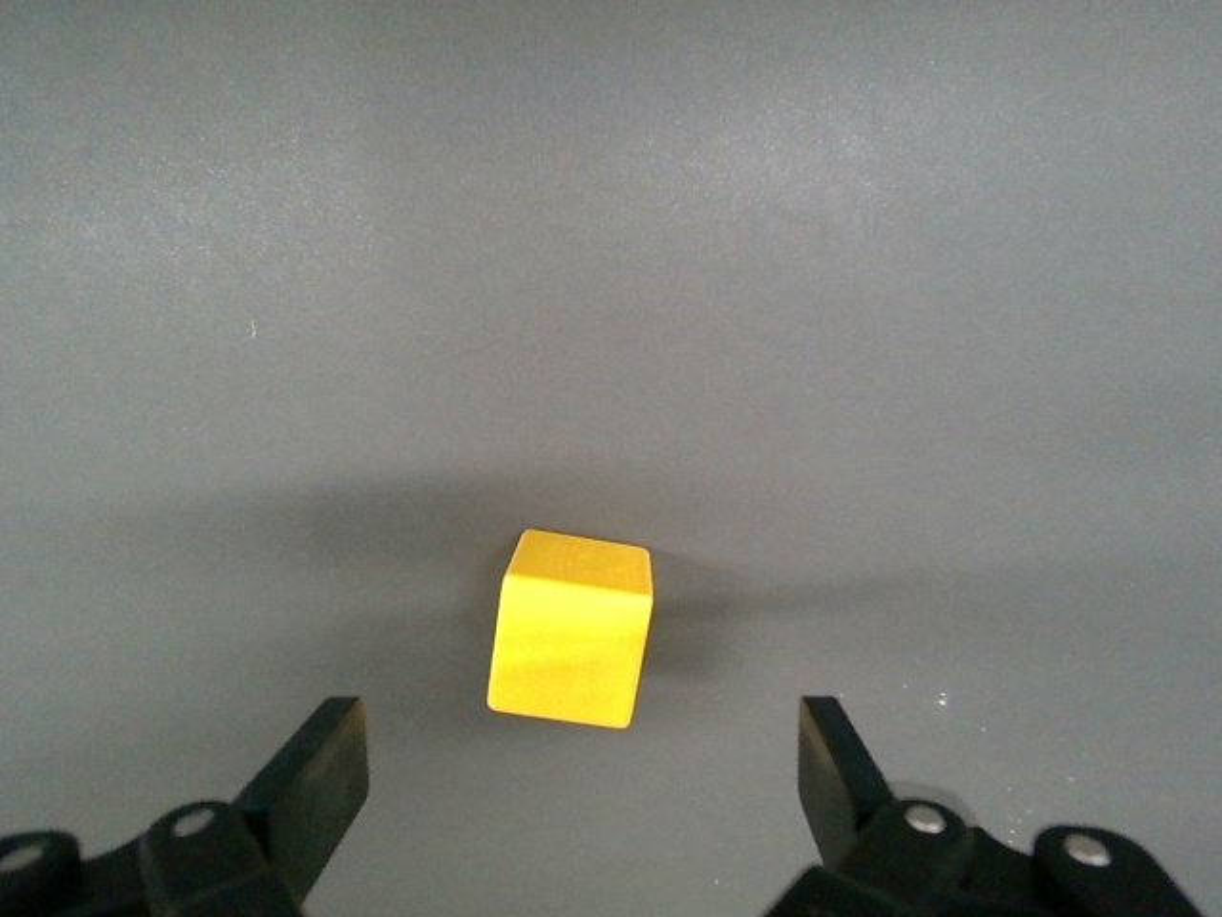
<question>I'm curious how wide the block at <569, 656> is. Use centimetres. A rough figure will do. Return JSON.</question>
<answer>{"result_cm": 5}</answer>
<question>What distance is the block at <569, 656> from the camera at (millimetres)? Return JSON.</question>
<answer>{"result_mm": 243}</answer>
